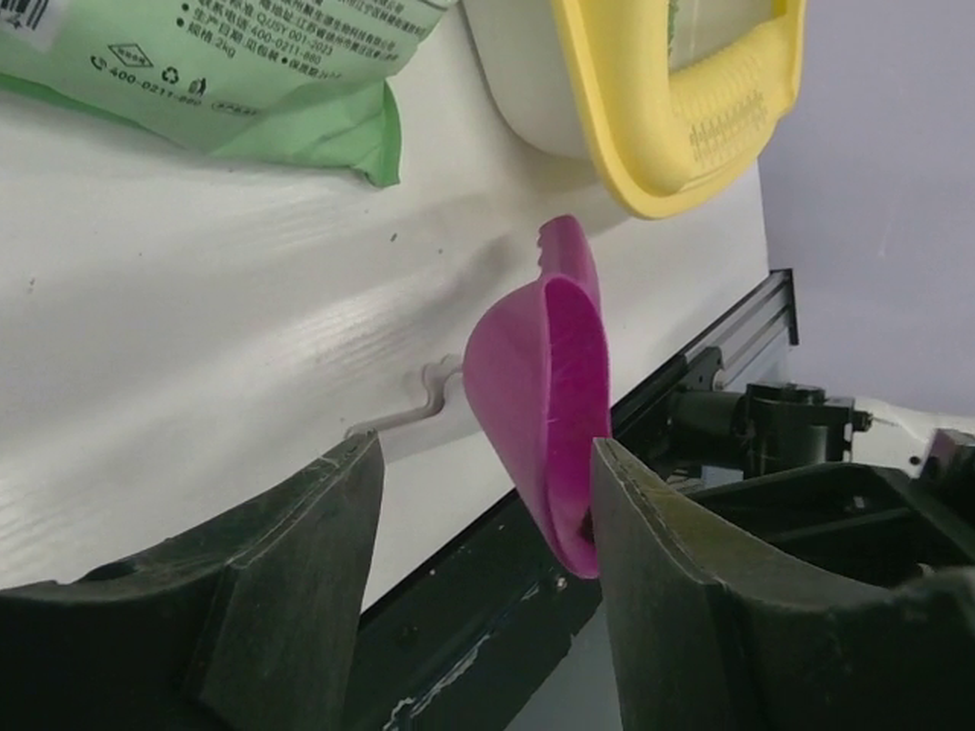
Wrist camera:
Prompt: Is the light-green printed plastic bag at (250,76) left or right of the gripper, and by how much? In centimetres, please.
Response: Left by 7.7 cm

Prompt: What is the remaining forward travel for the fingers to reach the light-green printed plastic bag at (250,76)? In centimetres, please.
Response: 11.8 cm

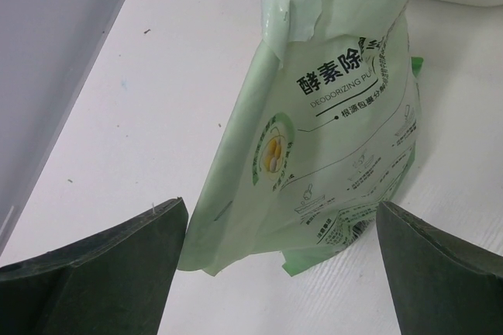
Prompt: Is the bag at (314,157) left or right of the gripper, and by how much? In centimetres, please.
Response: Right by 1.7 cm

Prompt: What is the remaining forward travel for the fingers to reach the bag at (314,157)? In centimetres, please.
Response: 4.7 cm

